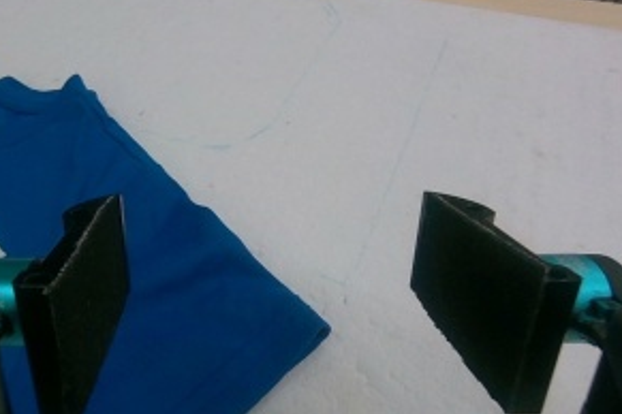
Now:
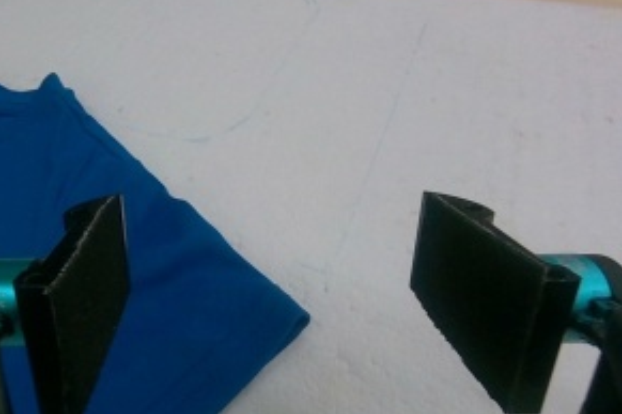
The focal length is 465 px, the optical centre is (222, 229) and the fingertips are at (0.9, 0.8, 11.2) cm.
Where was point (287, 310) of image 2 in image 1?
[308, 321]
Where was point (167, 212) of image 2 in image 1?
[189, 218]
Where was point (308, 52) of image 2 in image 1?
[330, 63]
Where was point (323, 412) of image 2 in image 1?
out of view
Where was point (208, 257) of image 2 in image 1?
[229, 264]
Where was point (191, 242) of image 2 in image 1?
[212, 249]
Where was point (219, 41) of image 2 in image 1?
[240, 49]
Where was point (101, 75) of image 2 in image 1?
[123, 78]
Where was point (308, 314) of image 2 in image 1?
[329, 326]
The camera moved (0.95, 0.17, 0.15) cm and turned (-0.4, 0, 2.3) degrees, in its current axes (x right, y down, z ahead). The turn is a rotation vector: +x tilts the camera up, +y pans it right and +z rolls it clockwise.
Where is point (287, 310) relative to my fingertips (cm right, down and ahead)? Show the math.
Match in image 1: (308, 321)
Lens distortion: small
With the camera's turn undone = (308, 321) rotated by (0.4, 0, -2.3) degrees = (311, 314)
Parallax in x = 311 - 287 = 24 px
Pixels from centre = 311 - 222 = 89 px
Depth = (focal length * move right - pixels from centre * move ahead) / parallax = (465 * 0.95 - 89 * 0.15) / 24 = (441.75 - 13.35) / 24 = 428.4 / 24 = 17.8 cm
Right of the camera = (x - centre x) * depth / focal length = (287 - 222) * 17.8 / 465 = 2.5 cm
Down from the camera = (y - centre y) * depth / focal length = (310 - 229) * 17.8 / 465 = 3.1 cm
Offset = (right, down, depth) - fingertips = (2.5, 3.1, 17.8) - (0.9, 0.8, 11.2) = (1.6, 2.3, 6.6) cm
Between the fingers? no
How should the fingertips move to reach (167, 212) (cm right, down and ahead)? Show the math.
Match in image 1: (189, 218)
Lens distortion: small
With the camera's turn undone = (189, 218) rotated by (0.4, 0, -2.3) degrees = (189, 216)
Parallax in x = 189 - 167 = 22 px
Pixels from centre = 189 - 222 = -33 px
Depth = (focal length * move right - pixels from centre * move ahead) / parallax = (465 * 0.95 - (-33) * 0.15) / 22 = (441.75 - (-4.95)) / 22 = 446.7 / 22 = 20.3 cm
Right of the camera = (x - centre x) * depth / focal length = (167 - 222) * 20.3 / 465 = -2.4 cm
Down from the camera = (y - centre y) * depth / focal length = (212 - 229) * 20.3 / 465 = -0.7 cm
Offset = (right, down, depth) - fingertips = (-2.4, -0.7, 20.3) - (0.9, 0.8, 11.2) = (-3.3, -1.5, 9.1) cm
Between the fingers? no
